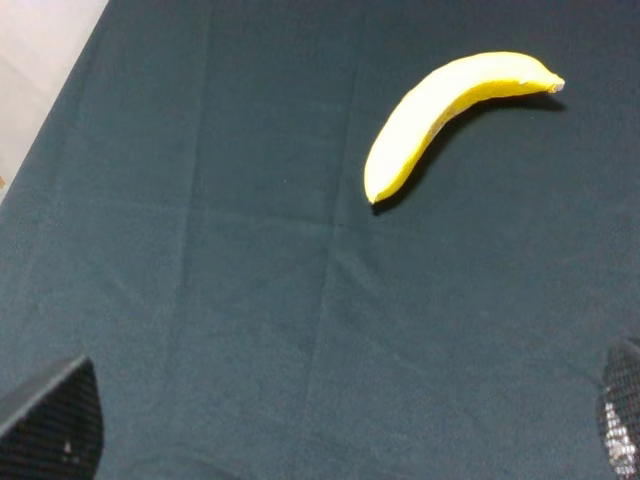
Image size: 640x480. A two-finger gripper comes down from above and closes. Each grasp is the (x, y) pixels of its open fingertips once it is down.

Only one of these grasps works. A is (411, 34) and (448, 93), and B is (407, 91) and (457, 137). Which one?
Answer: B

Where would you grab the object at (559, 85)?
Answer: [[394, 93], [456, 149]]

